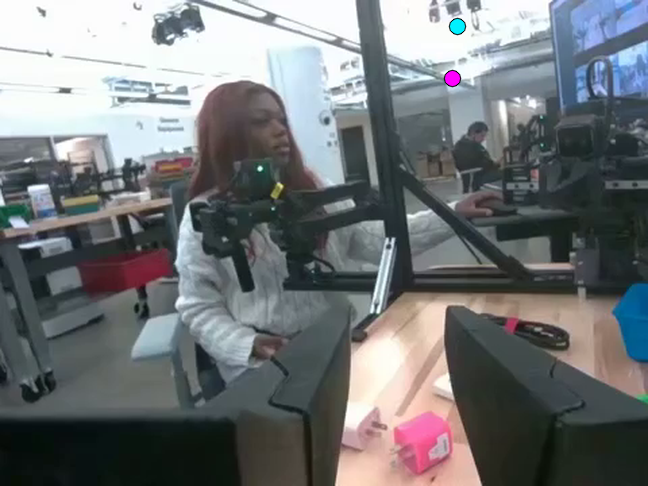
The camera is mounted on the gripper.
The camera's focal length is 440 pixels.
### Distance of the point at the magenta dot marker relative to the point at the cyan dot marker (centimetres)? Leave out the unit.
46

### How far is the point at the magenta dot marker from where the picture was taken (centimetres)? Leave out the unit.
406

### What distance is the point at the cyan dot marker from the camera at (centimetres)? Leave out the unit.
397

